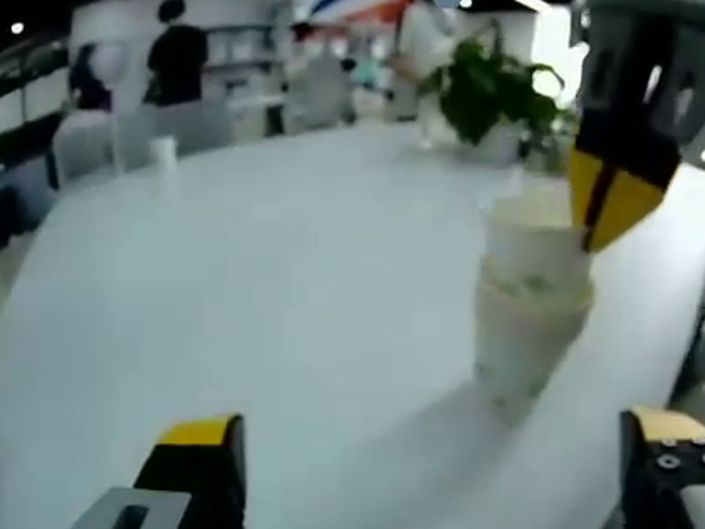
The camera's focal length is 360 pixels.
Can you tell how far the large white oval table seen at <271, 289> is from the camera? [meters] The camera is 0.377m from the large white oval table seen at <271, 289>.
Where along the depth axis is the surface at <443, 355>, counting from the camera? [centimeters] The depth is 28.2cm.
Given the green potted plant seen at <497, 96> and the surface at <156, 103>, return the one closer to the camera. The green potted plant seen at <497, 96> is in front.
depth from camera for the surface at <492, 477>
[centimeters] Maybe 18.3cm.
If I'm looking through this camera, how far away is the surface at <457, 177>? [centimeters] 70.8cm from the camera.
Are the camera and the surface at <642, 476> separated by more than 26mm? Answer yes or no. Yes.
